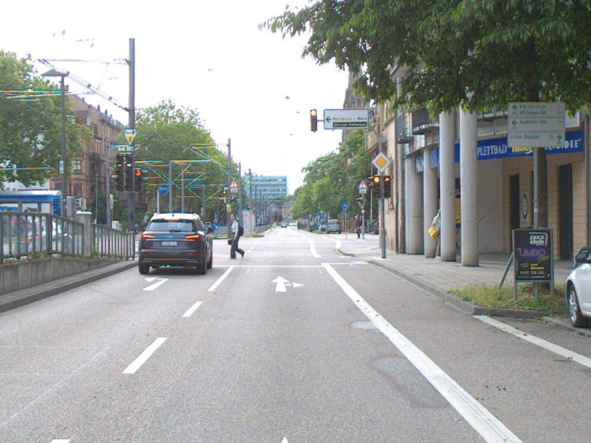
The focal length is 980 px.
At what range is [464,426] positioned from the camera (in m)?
7.24

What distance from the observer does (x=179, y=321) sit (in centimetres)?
1478

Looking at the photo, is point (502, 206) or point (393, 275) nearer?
point (393, 275)

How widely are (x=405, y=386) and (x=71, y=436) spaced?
3.30 metres

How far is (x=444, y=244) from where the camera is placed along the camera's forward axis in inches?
1289

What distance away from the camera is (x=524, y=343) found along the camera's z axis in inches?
487

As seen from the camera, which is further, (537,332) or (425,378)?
(537,332)

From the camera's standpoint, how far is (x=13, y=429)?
23.6ft

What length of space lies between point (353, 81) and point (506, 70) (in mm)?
3414

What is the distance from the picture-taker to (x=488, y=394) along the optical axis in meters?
8.64

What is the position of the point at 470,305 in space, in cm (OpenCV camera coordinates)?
(315, 144, 1762)

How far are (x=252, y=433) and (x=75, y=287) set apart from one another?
50.2 ft

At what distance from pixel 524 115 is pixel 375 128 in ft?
94.4

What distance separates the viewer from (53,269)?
2184 cm

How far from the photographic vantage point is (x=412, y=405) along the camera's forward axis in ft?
26.6

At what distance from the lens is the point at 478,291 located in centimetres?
1841

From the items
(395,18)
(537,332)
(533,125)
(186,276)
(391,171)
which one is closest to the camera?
(537,332)

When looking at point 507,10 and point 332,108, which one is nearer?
point 507,10

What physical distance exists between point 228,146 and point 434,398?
2780 inches

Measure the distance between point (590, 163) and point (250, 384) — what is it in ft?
72.0

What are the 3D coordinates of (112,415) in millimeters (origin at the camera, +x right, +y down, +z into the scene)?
(-1421, 1436, 7661)

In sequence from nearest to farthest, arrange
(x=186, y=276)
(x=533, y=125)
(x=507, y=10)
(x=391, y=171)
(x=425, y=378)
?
(x=425, y=378) < (x=507, y=10) < (x=533, y=125) < (x=186, y=276) < (x=391, y=171)

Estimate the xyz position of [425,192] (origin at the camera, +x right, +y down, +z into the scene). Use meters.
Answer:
(4.85, -1.03, 36.52)
